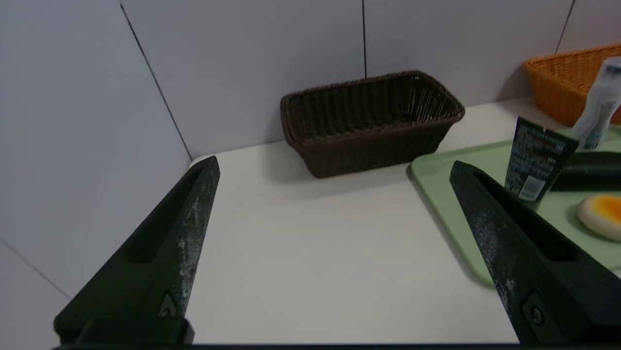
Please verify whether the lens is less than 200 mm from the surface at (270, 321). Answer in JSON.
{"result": false}
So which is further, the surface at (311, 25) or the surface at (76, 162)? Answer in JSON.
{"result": "surface at (311, 25)"}
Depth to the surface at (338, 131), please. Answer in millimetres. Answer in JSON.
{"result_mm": 666}
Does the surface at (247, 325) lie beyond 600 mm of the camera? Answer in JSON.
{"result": false}
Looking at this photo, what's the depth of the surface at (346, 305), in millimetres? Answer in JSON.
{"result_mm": 376}
